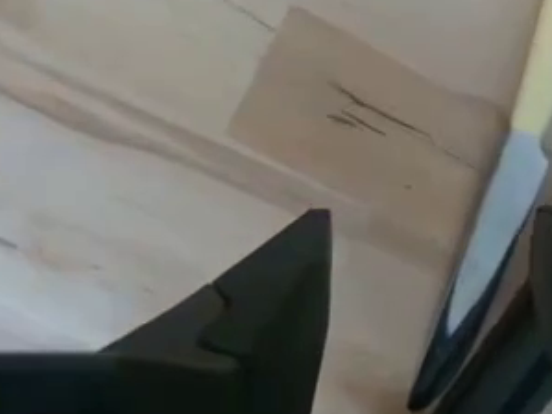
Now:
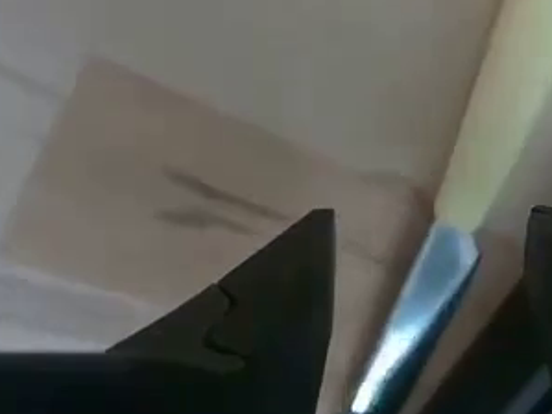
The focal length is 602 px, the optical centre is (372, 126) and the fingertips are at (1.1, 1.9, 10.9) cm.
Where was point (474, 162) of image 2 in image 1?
[534, 93]
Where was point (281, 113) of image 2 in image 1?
[406, 49]
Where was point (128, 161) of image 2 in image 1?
[309, 76]
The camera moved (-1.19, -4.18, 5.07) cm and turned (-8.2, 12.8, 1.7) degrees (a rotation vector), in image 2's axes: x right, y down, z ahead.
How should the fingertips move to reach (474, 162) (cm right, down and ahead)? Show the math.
Match in image 1: (534, 93)
Lens distortion: small
Without the rotation = (534, 93) rotated by (8.2, -12.8, -1.7) degrees = (395, 5)
Shift in y = 5 - 162 = -157 px
Pixels from centre = 5 - 126 = -121 px
Depth = (focal length * move down - pixels from centre * move ahead) / shift = (602 * (-4.18) - (-121) * 5.07) / (-157) = (-2516.36 - (-613.47)) / (-157) = -1902.89 / (-157) = 12.1 cm
Right of the camera = (x - centre x) * depth / focal length = (474 - 372) * 12.1 / 602 = 2.1 cm
Down from the camera = (y - centre y) * depth / focal length = (162 - 126) * 12.1 / 602 = 0.7 cm
Offset = (right, down, depth) - fingertips = (2.1, 0.7, 12.1) - (1.1, 1.9, 10.9) = (1.0, -1.2, 1.2) cm
Between the fingers? no
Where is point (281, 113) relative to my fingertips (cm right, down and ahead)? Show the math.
Match in image 1: (406, 49)
Lens distortion: small
Without the rotation = (406, 49) rotated by (8.2, -12.8, -1.7) degrees = (266, -42)
Shift in y = -42 - 113 = -155 px
Pixels from centre = -42 - 126 = -168 px
Depth = (focal length * move down - pixels from centre * move ahead) / shift = (602 * (-4.18) - (-168) * 5.07) / (-155) = (-2516.36 - (-851.76)) / (-155) = -1664.6 / (-155) = 10.7 cm
Right of the camera = (x - centre x) * depth / focal length = (281 - 372) * 10.7 / 602 = -1.6 cm
Down from the camera = (y - centre y) * depth / focal length = (113 - 126) * 10.7 / 602 = -0.2 cm
Offset = (right, down, depth) - fingertips = (-1.6, -0.2, 10.7) - (1.1, 1.9, 10.9) = (-2.7, -2.1, -0.2) cm
Between the fingers? no
